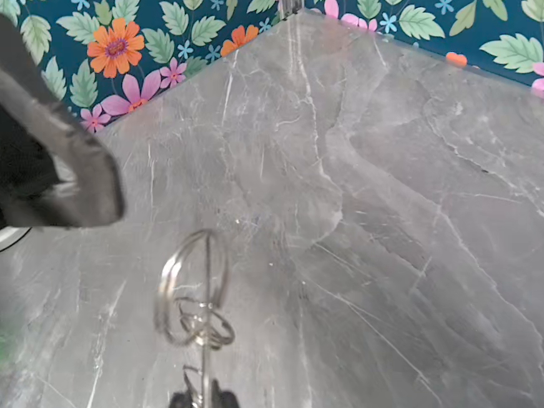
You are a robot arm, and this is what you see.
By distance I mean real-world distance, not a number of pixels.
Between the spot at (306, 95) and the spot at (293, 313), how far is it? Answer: Roughly 338 mm in a straight line.
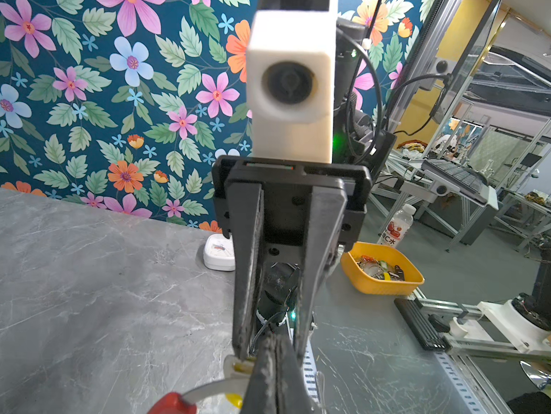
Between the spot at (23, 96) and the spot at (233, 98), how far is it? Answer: Roughly 466 mm in a straight line.
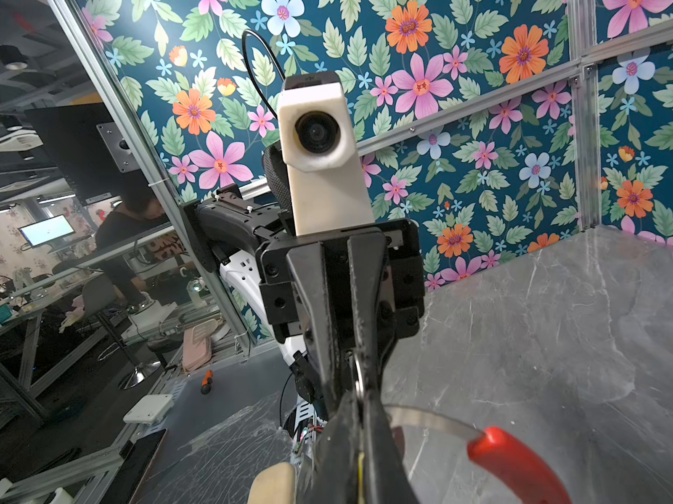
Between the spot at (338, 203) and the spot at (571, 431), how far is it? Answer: Roughly 438 mm in a straight line.
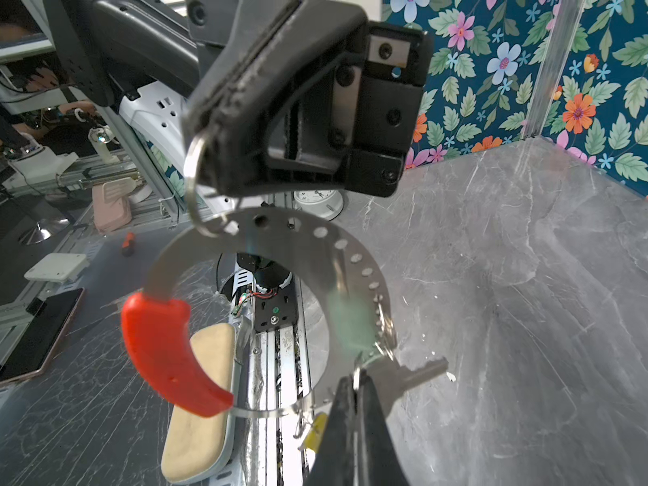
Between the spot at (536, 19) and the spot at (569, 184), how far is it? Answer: Roughly 380 mm in a straight line.
